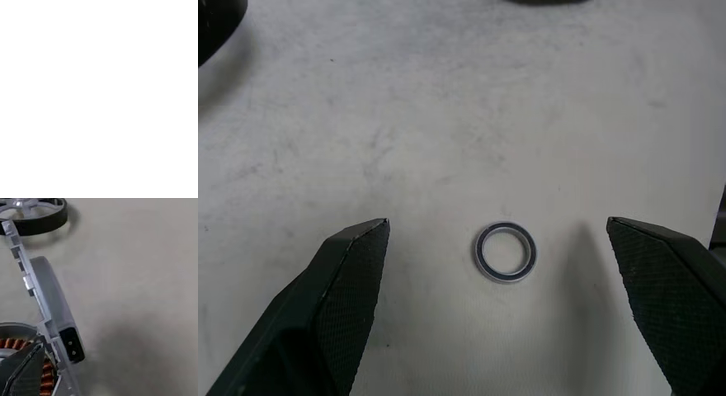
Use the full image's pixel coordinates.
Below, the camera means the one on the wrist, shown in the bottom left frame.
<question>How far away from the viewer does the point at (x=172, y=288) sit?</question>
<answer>23.7 centimeters</answer>
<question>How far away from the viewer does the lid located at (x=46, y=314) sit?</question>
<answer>15.2 centimeters</answer>
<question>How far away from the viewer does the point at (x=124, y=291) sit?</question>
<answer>24.5 centimeters</answer>
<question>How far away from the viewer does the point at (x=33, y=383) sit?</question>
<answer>9.6 centimeters</answer>
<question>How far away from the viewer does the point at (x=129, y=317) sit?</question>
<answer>22.7 centimeters</answer>
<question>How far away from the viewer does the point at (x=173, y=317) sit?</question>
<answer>21.7 centimeters</answer>
